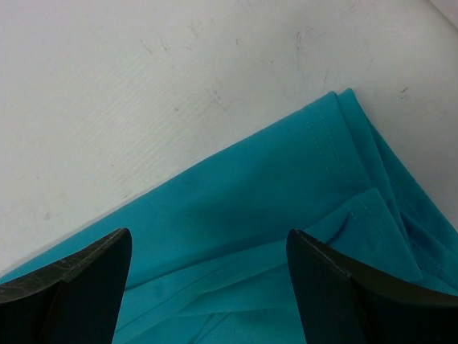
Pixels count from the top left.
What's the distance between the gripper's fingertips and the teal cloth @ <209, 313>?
approx. 7 cm
